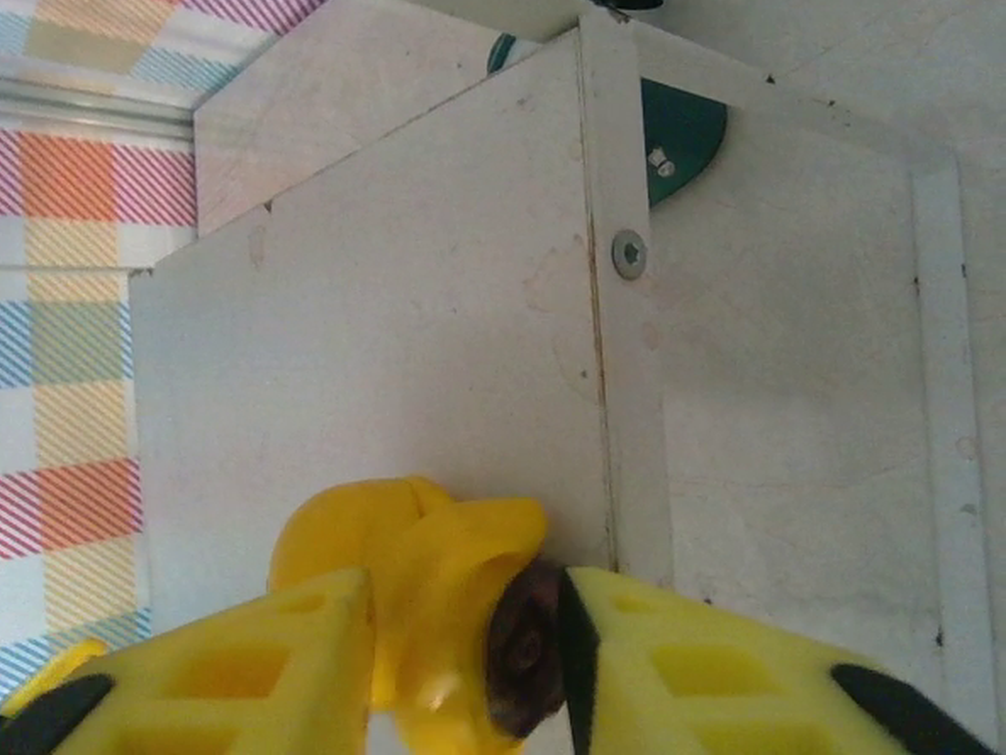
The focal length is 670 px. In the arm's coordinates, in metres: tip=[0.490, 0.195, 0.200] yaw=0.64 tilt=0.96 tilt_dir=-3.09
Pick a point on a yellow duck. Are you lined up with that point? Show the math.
Yellow duck: at (404, 526)
Going straight down, the gripper lands at: (465, 601)
Offset right in the picture ≈ -0.017 m
Offset up in the picture ≈ 0.007 m
Picture right, in the arm's axes = (cos(yaw), sin(yaw)) = (cos(0.64), sin(0.64)) = (0.802, 0.597)
Picture up, in the arm's axes = (-sin(yaw), cos(yaw)) = (-0.597, 0.802)
Move = offset right × picture right + offset up × picture up = -0.017 × (0.802, 0.597) + 0.007 × (-0.597, 0.802) = (-0.018, -0.005) m
Goal = tip + move = (0.490, 0.195) + (-0.018, -0.005) = (0.472, 0.190) m
Length of the move = √((-0.018)² + (-0.005)²) = 0.019 m
Lined up (within 0.02 m)? 0.019 < 0.02, so yes
